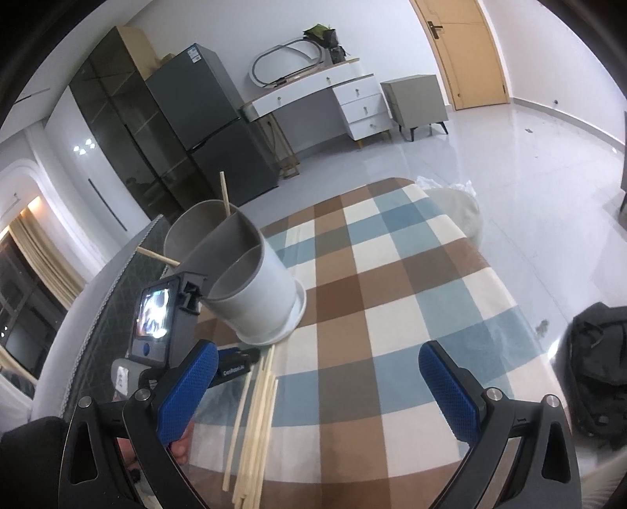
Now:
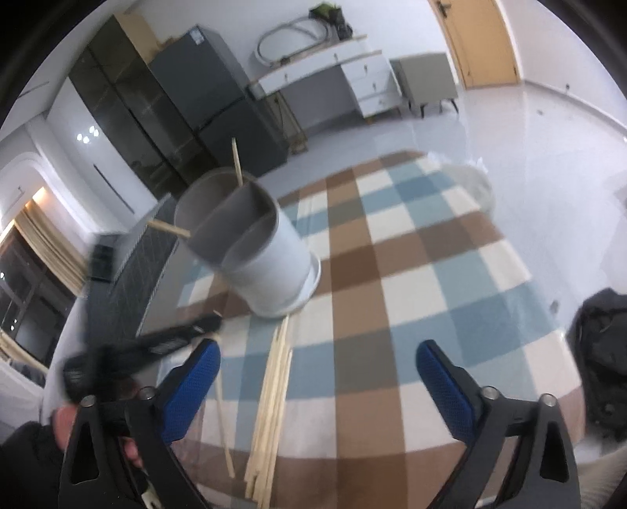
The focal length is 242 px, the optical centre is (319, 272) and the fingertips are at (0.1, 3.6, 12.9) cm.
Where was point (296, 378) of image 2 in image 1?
[282, 406]
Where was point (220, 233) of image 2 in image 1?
[208, 263]
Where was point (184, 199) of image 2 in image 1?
[173, 228]
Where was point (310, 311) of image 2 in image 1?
[296, 340]
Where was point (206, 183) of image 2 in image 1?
[195, 212]
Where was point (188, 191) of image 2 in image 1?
[177, 220]
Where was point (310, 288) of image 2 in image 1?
[296, 318]
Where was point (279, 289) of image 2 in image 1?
[266, 319]
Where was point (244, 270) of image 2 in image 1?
[231, 300]
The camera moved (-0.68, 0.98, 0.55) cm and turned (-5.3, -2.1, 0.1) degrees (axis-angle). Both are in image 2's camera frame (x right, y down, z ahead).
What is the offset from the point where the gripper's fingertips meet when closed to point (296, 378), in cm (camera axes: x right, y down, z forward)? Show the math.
In image 1: (282, 406)
Lens distortion: too large to triangulate
Depth by eye ~ 23.9 cm
Right of the camera ~ -2.4 cm
Down from the camera ~ 11.3 cm
From the fingertips = (right, down, depth) - fingertips = (-2.4, 11.3, 23.9) - (0.1, 3.6, 12.9) = (-2.5, 7.7, 11.0) cm
Between the fingers? no
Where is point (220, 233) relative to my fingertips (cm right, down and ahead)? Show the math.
In image 1: (208, 263)
Lens distortion: small
With the camera's turn undone = (208, 263) rotated by (5.3, 2.1, -0.1) degrees = (218, 241)
Shift in y = 241 - 233 = 8 px, too small to triangulate
Depth by eye ~ 26.0 cm
Right of the camera ~ -11.4 cm
Down from the camera ~ -4.5 cm
From the fingertips = (right, down, depth) - fingertips = (-11.4, -4.5, 26.0) - (0.1, 3.6, 12.9) = (-11.5, -8.1, 13.1) cm
Between the fingers? no
